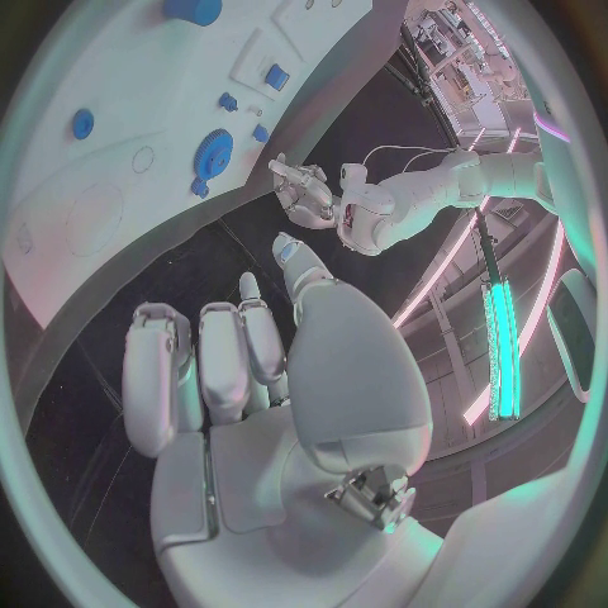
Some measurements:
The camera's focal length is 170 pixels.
What's the distance to the blue gear located at (212, 152) from the camera position?
Roughly 16.5 cm.

Point (361, 280) — depth?
I'd say 116.2 cm.

State how much farther from the camera point (267, 175) is than point (171, 186).
The gap is 28.1 cm.

